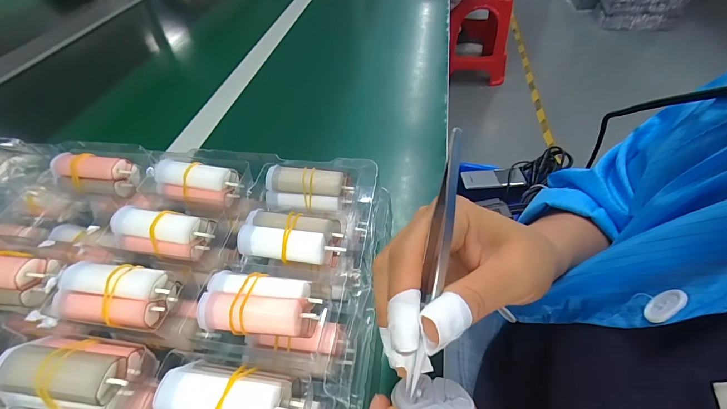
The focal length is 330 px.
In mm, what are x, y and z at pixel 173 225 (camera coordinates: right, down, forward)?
(-136, 15, 239)

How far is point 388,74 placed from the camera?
123.6 cm

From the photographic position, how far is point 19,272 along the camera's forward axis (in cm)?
21.8

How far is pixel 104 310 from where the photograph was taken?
202 mm

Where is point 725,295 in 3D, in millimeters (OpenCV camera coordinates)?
(148, 37, 136)

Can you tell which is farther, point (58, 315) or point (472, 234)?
point (58, 315)

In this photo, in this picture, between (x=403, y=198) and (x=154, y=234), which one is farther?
(x=403, y=198)

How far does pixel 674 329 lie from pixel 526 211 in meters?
0.149

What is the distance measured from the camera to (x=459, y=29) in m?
1.886

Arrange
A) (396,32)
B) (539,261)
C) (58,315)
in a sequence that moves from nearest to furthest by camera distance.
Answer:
(539,261), (58,315), (396,32)

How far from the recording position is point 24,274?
22.0cm

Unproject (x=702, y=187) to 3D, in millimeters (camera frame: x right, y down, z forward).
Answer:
(180, -9, 176)

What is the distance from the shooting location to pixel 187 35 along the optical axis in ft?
6.531

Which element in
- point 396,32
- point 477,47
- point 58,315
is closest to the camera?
point 58,315

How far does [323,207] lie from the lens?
261mm

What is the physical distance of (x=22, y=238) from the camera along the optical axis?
292 millimetres

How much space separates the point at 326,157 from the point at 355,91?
1.088 feet

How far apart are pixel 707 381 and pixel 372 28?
106.9 cm

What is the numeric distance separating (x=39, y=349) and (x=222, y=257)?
0.111m

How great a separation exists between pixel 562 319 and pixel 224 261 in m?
0.252

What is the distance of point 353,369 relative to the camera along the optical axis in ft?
0.706

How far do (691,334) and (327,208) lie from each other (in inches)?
8.46

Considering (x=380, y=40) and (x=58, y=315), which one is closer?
(x=58, y=315)
